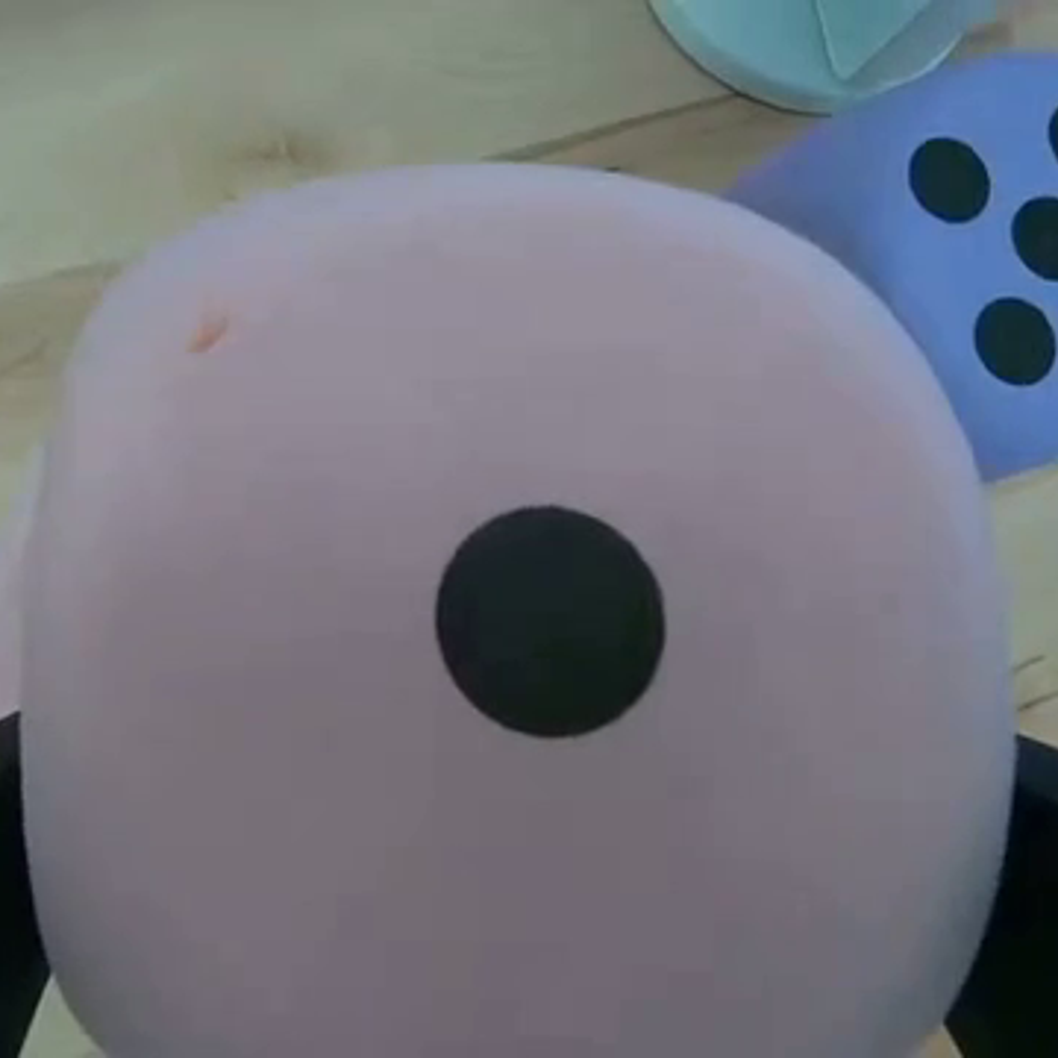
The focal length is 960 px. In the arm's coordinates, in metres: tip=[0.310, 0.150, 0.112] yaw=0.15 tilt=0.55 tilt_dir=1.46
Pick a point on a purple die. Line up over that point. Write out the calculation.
Purple die: at (994, 192)
Going straight down, the gripper lands at: (479, 704)
Gap right in the image ~ 0.111 m
Gap up in the image ~ 0.094 m
Image right, in the arm's axes = (cos(yaw), sin(yaw)) = (cos(0.15), sin(0.15)) = (0.989, 0.149)
Image up, in the arm's axes = (-sin(yaw), cos(yaw)) = (-0.149, 0.989)
Move = gap right * image right + gap up * image up = 0.111 * (0.989, 0.149) + 0.094 * (-0.149, 0.989) = (0.096, 0.110) m
New position = tip + move = (0.310, 0.150) + (0.096, 0.110) = (0.406, 0.260) m
Distance to move = sqrt(0.096**2 + 0.110**2) = 0.146 m
Lined up to begin with (within 0.02 m)? 0.146 >= 0.02, so no
